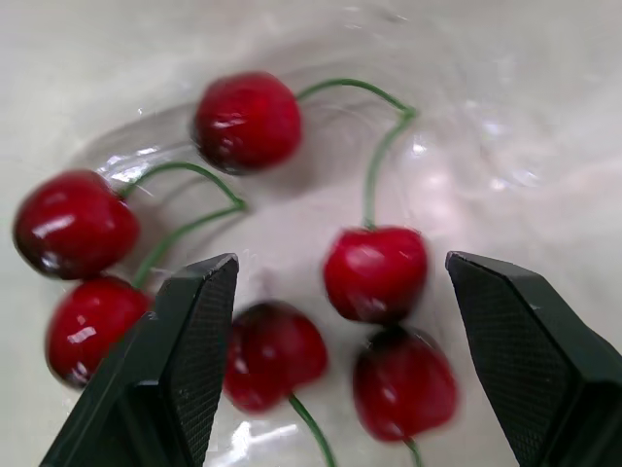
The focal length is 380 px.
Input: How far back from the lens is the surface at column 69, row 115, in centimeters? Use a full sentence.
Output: The surface at column 69, row 115 is at a depth of 12.9 centimeters.
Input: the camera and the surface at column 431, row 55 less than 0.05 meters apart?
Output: no
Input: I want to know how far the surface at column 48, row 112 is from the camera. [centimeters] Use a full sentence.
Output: The range from the camera to the surface at column 48, row 112 is 12.9 centimeters.
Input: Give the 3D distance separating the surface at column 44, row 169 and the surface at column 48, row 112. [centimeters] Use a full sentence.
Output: The Euclidean distance from the surface at column 44, row 169 to the surface at column 48, row 112 measures 2.0 centimeters.
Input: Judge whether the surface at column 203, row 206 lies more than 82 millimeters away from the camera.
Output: yes
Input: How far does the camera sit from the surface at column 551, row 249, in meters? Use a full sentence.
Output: The z-distance from the camera to the surface at column 551, row 249 is 0.126 meters.
